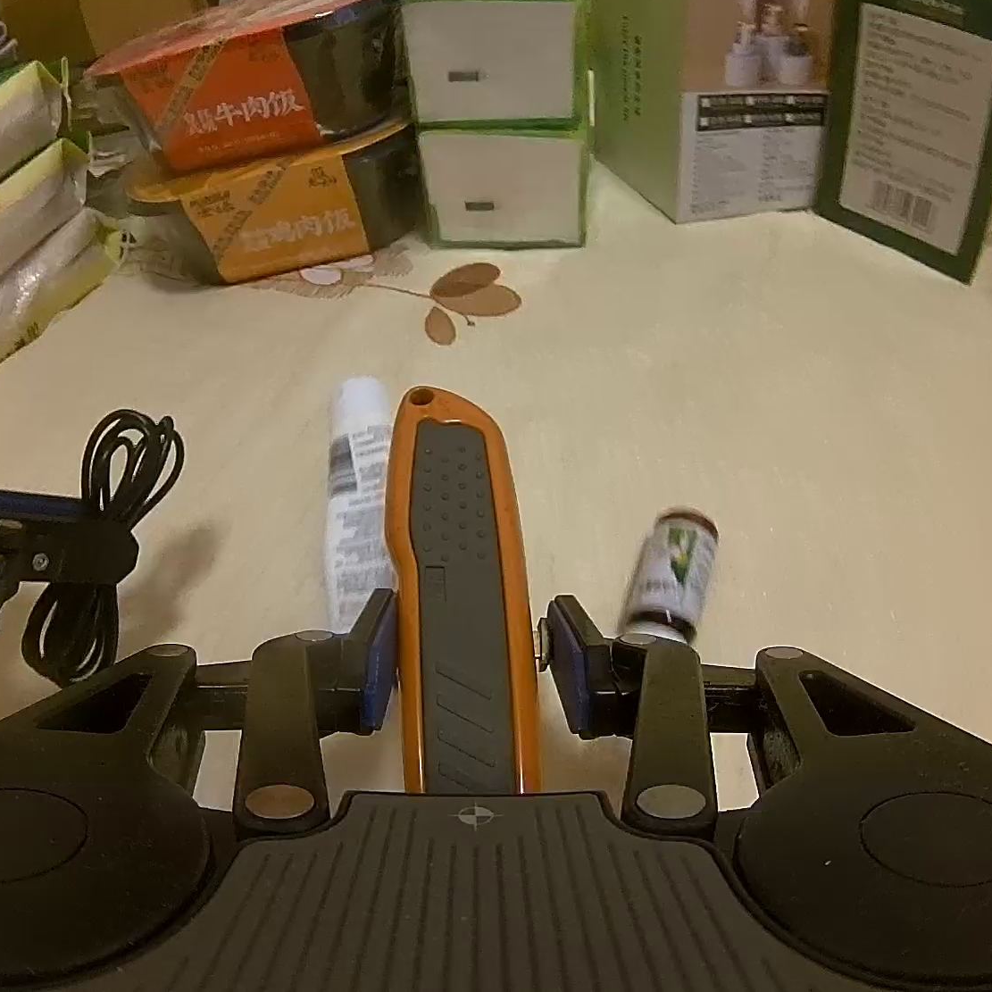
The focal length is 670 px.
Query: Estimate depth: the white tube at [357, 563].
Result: 237 millimeters.
